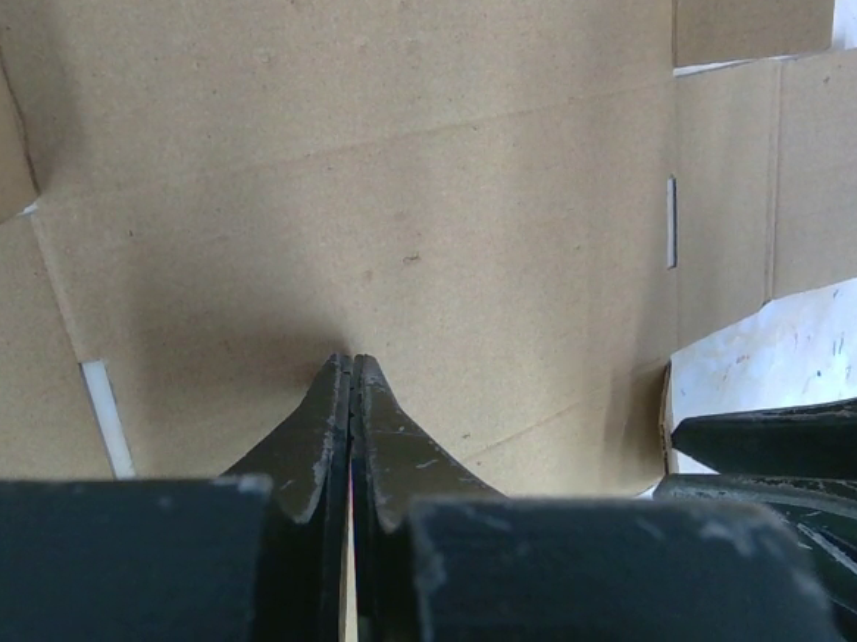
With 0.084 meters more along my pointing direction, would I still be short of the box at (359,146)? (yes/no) no
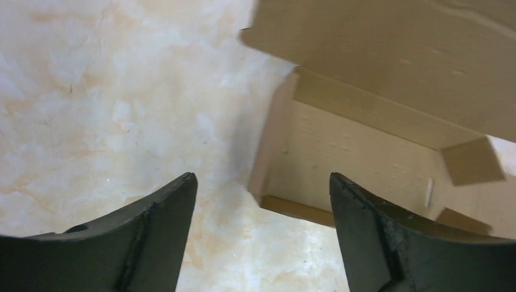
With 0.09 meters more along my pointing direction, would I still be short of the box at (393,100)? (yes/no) no
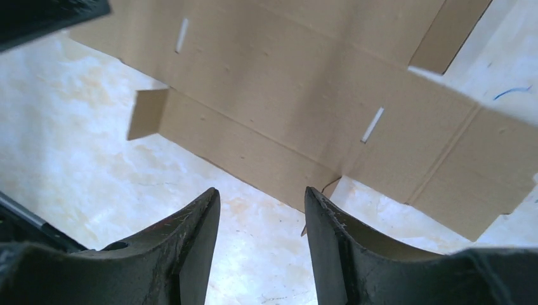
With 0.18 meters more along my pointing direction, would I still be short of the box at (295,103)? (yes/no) no
